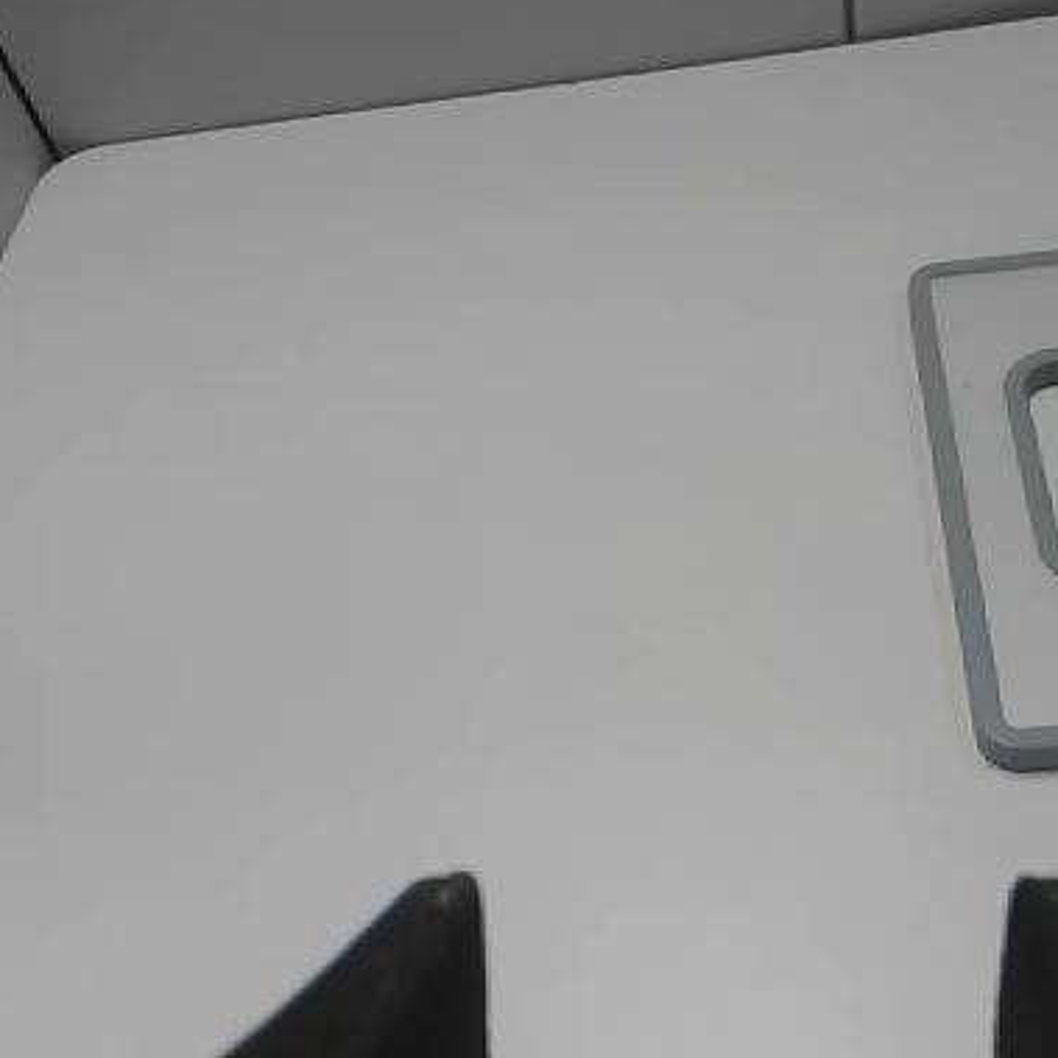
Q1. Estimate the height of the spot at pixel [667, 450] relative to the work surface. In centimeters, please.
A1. 0.0cm

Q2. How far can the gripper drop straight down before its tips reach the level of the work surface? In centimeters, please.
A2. 22.7cm

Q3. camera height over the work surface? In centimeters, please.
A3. 34.0cm

